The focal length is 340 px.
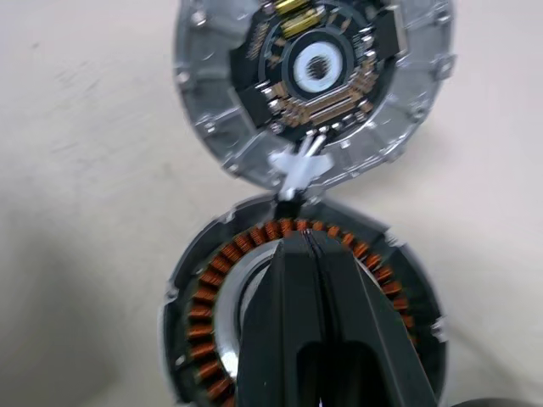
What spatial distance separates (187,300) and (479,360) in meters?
0.116

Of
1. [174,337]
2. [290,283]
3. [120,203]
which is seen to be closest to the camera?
[290,283]

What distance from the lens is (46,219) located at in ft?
0.477

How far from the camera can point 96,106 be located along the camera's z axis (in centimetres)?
18.2

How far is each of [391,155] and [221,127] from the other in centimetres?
6.8

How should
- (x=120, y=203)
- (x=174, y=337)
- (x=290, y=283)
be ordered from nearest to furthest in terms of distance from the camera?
(x=290, y=283) → (x=174, y=337) → (x=120, y=203)

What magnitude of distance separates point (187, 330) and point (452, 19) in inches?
5.42

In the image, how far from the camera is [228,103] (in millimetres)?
110

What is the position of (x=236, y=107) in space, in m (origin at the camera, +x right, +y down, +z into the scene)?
(-0.011, -0.033, 0.112)

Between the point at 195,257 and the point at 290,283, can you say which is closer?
the point at 290,283

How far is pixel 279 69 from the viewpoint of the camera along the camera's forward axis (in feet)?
0.370

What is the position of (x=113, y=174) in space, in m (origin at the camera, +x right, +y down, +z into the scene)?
(-0.076, -0.015, 0.161)

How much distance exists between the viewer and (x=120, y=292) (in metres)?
0.133

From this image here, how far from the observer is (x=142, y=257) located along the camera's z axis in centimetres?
14.1

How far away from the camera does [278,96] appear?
11.6 centimetres

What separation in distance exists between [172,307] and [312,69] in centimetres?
9.4

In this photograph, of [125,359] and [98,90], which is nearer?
[125,359]

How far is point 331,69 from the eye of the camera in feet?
0.382

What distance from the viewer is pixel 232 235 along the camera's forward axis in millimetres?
127

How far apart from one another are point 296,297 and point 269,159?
0.067 meters

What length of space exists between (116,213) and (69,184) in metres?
0.029

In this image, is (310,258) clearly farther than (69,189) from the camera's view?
No

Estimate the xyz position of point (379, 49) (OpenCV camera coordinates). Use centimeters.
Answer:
(3.9, -5.5, 11.6)
